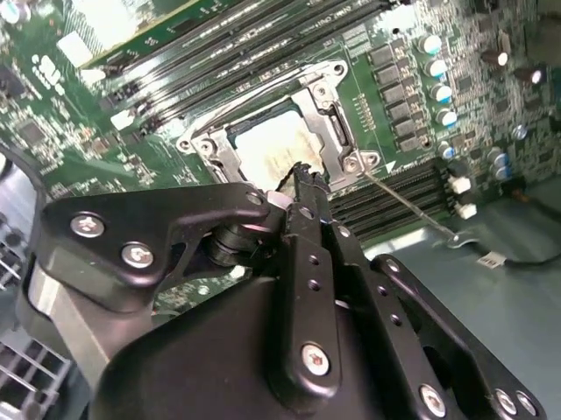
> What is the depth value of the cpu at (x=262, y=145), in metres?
0.19 metres
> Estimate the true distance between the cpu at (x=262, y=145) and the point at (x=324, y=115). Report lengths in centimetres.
4 centimetres
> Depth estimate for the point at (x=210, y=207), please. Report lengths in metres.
0.10 metres
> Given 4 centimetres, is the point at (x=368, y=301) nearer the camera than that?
nope
